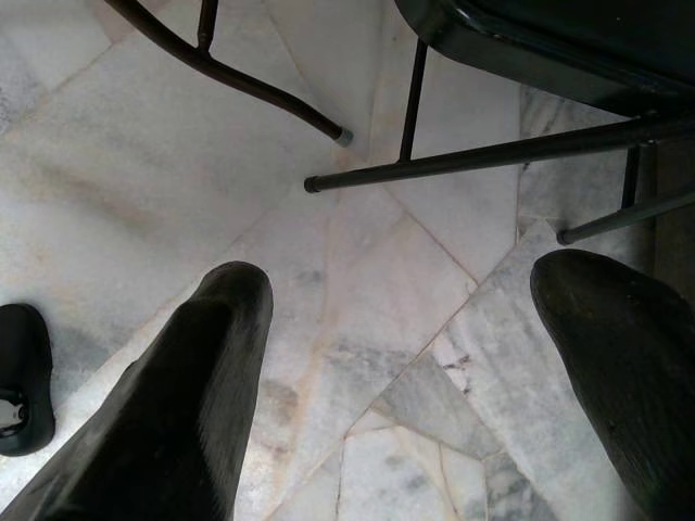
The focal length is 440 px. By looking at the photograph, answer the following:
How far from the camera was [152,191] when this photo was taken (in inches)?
24.19

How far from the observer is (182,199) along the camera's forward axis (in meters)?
0.62

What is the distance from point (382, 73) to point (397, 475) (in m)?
0.61

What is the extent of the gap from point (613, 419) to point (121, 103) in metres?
0.69

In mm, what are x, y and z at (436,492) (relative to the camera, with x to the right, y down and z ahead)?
(137, 365, 674)

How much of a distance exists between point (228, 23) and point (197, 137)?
0.17m

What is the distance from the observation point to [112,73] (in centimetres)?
60.7

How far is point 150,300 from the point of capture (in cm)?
61.3

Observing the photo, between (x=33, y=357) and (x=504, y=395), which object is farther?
(x=504, y=395)

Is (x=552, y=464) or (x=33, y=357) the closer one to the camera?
(x=33, y=357)

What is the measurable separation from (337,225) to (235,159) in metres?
0.18

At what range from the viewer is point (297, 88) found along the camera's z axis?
2.128 ft

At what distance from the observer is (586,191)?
2.462 feet

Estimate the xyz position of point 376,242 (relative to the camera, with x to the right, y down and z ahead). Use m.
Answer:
(0.045, -0.018, 0.675)

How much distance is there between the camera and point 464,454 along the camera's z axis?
0.69 meters

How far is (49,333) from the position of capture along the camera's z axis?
0.59 meters

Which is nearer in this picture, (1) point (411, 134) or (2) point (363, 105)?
(1) point (411, 134)

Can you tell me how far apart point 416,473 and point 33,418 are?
1.750ft

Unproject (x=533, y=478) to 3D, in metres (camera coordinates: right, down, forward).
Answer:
(0.302, 0.361, 0.707)

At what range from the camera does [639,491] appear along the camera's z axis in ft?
0.23

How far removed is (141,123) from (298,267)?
0.973 ft
